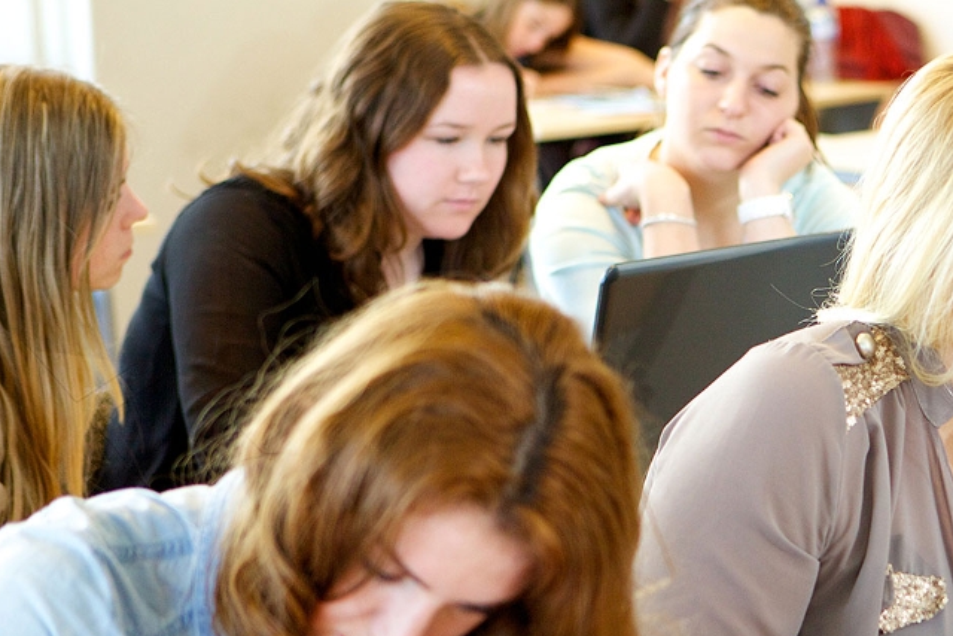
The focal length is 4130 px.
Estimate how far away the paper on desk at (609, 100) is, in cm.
824.1
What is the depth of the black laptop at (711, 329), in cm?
325.7
